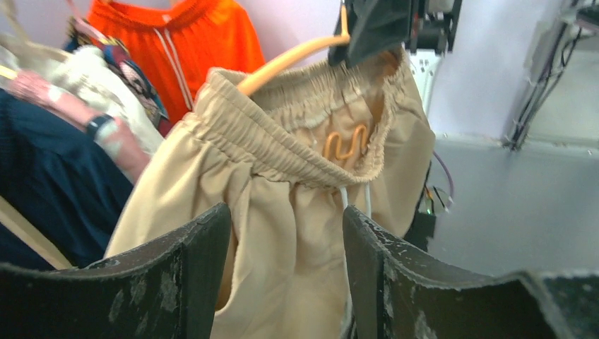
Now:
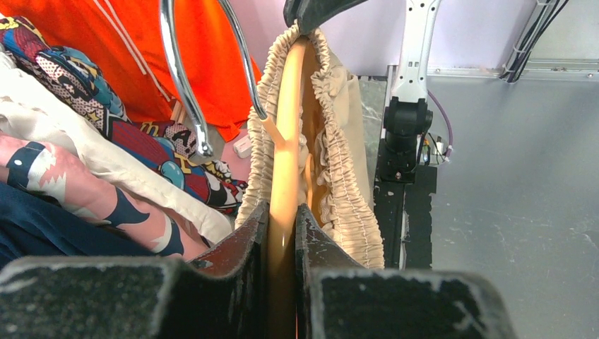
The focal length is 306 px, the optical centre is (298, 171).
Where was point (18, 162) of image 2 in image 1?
[93, 123]
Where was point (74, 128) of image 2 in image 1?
[135, 112]
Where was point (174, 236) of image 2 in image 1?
hidden
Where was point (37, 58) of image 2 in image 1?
[123, 65]
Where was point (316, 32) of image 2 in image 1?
moved
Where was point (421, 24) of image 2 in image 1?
[422, 87]
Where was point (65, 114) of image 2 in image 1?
[132, 101]
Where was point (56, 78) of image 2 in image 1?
[132, 81]
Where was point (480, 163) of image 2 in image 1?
[479, 217]
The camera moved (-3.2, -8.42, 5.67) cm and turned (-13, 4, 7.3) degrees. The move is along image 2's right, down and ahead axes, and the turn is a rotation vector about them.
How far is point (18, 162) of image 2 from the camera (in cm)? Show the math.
In image 1: (93, 123)
Lens distortion: small
Corrected for the turn = (93, 123) rotated by (13, -4, -7.3) degrees = (38, 75)
Shift in y = 75 - 162 = -87 px
Pixels from centre = 75 - 171 = -96 px
Depth = (focal length · move down - pixels from centre · move ahead) / shift = (306 · (-8.42) - (-96) · 5.67) / (-87) = (-2576.52 - (-544.32)) / (-87) = -2032.2 / (-87) = 23.4 cm
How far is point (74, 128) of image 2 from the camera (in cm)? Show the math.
In image 1: (135, 112)
Lens distortion: small
Corrected for the turn = (135, 112) rotated by (13, -4, -7.3) degrees = (82, 57)
Shift in y = 57 - 128 = -71 px
Pixels from centre = 57 - 171 = -114 px
Depth = (focal length · move down - pixels from centre · move ahead) / shift = (306 · (-8.42) - (-114) · 5.67) / (-71) = (-2576.52 - (-646.38)) / (-71) = -1930.14 / (-71) = 27.2 cm
